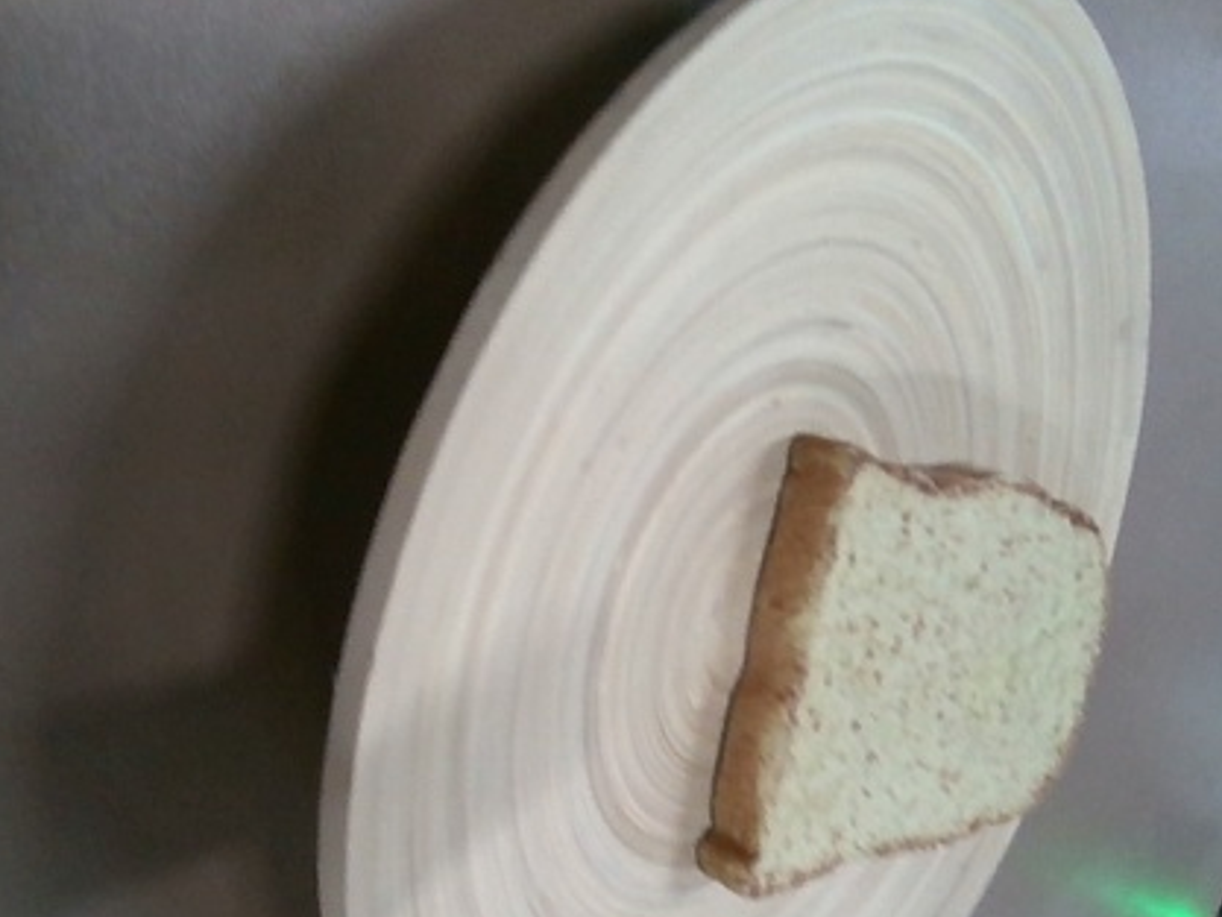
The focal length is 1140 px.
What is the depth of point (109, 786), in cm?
19.0
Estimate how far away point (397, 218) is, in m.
0.196
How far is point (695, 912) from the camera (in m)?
0.303
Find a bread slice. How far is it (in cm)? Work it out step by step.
Position in the image: (927, 613)
Edge pixels: (872, 856), (963, 465)
Size in the image = √((963 − 872)² + (856 − 465)²) = 401 px
True size ≈ 11.1 cm
Depth = focal length × true size / size in the image = 1140 × 11.1 / 401 = 31.6 cm
